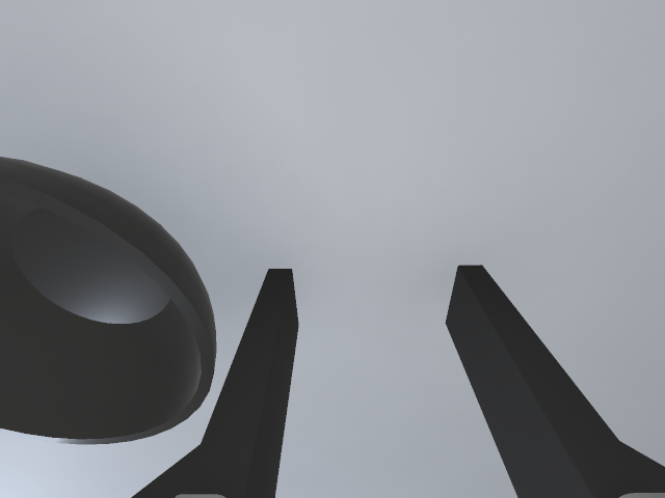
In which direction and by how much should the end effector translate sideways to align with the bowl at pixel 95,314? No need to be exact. left by 4 inches
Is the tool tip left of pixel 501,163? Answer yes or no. yes
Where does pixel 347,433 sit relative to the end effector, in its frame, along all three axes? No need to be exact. left by 0 inches, down by 4 inches and forward by 0 inches
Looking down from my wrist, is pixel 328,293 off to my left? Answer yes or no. yes
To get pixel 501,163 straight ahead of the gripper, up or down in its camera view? up
